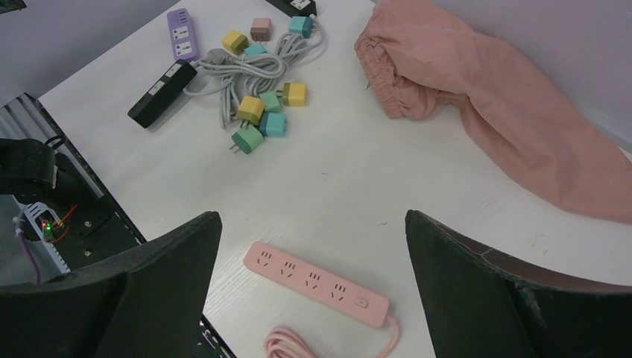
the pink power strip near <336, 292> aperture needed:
4.3 cm.
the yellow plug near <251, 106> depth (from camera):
59.6 cm.
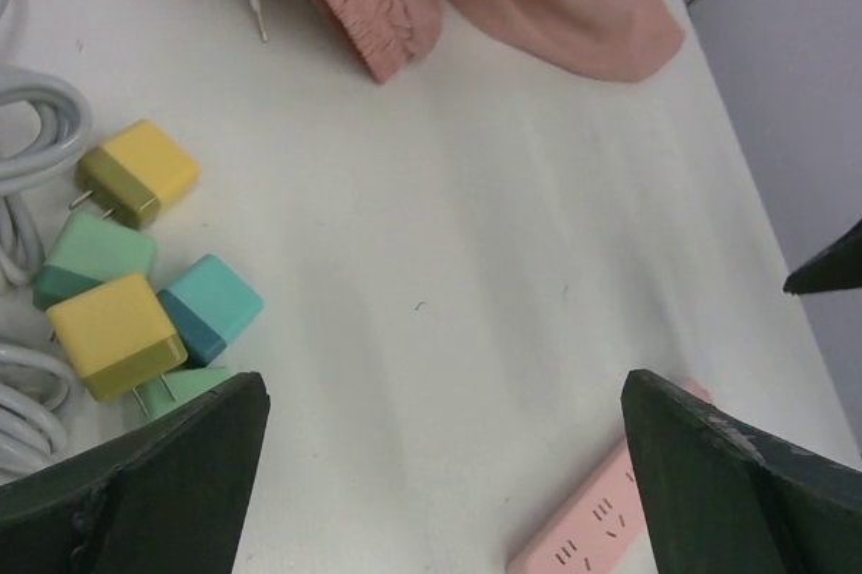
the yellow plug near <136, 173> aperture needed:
4.9 cm.
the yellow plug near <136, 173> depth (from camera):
30.5 cm.
